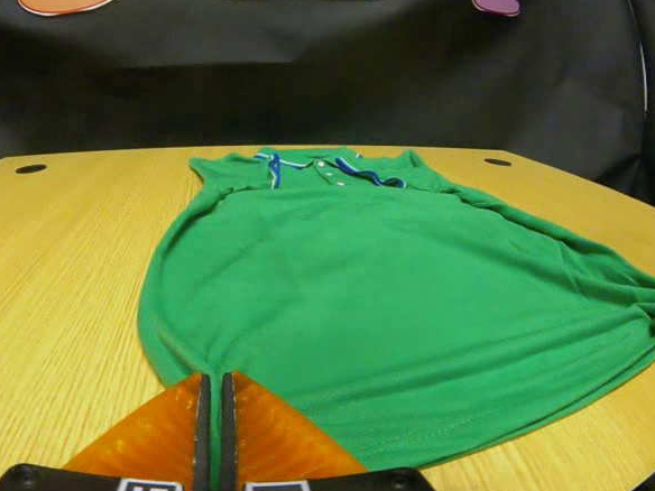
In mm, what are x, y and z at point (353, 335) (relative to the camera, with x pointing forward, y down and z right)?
(181, 52, 16)

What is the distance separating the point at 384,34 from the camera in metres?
0.586

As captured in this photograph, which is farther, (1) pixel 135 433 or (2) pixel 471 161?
(2) pixel 471 161

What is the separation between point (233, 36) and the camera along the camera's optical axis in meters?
0.527

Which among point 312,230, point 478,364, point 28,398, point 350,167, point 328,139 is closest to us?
point 28,398

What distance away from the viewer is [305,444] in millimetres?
90

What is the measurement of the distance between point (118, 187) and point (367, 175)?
301 mm

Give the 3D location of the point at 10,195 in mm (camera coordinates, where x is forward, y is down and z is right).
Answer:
(300, -63, -371)

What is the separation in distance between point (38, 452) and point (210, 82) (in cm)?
65.0

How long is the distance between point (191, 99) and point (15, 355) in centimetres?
58.5

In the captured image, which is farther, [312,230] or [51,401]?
[312,230]

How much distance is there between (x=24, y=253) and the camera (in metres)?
0.203

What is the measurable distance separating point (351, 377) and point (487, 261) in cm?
16.3

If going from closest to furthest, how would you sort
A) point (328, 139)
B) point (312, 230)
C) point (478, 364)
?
1. point (478, 364)
2. point (312, 230)
3. point (328, 139)

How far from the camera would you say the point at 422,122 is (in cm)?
68.9

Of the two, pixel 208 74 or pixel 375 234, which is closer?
pixel 375 234

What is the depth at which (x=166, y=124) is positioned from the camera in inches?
22.57

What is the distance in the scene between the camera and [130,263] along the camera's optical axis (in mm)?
219

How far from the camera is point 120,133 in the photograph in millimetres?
558

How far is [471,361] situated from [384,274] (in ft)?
0.299

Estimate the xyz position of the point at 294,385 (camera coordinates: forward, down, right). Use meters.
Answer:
(0.149, 0.070, -0.010)

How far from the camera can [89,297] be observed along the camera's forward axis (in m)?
0.178

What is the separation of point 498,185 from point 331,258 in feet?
1.140
